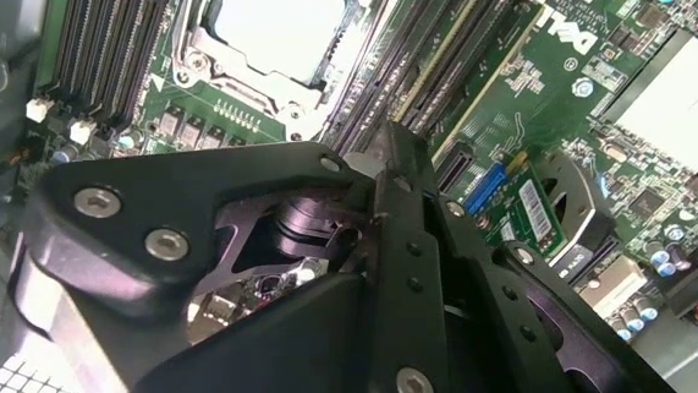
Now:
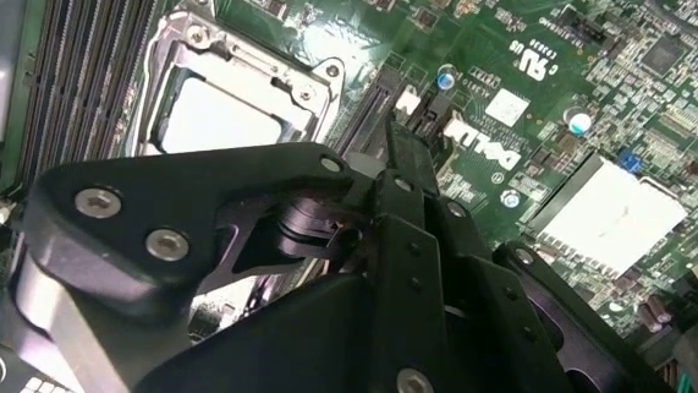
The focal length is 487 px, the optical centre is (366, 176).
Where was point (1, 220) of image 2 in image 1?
[38, 119]
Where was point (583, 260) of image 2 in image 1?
[656, 159]
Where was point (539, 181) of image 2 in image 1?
[615, 67]
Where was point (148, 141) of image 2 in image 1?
[198, 27]
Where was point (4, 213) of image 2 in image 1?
[41, 111]
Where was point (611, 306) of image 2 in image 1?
[682, 214]
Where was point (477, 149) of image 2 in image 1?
[551, 31]
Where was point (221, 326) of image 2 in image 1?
hidden
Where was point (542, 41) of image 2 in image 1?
out of view
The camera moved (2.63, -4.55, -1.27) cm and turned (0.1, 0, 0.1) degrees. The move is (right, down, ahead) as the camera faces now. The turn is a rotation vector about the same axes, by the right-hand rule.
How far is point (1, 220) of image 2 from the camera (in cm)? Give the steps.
Match in image 1: (38, 119)
Lens distortion: small
Without the rotation = (38, 119) rotated by (-0.1, 0, -0.1) degrees = (38, 120)
Shift in y = 120 - 220 = -100 px
Pixels from centre = 120 - 176 = -56 px
Depth = (focal length * move down - pixels from centre * move ahead) / shift = (487 * (-4.55) - (-56) * (-1.27)) / (-100) = (-2215.85 - 71.12) / (-100) = -2286.97 / (-100) = 22.9 cm
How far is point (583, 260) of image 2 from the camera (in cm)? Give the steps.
Match in image 1: (656, 159)
Lens distortion: small
Without the rotation = (656, 159) rotated by (-0.1, 0, -0.1) degrees = (656, 159)
Shift in y = 159 - 260 = -101 px
Pixels from centre = 159 - 176 = -17 px
Depth = (focal length * move down - pixels from centre * move ahead) / shift = (487 * (-4.55) - (-17) * (-1.27)) / (-101) = (-2215.85 - 21.59) / (-101) = -2237.44 / (-101) = 22.2 cm
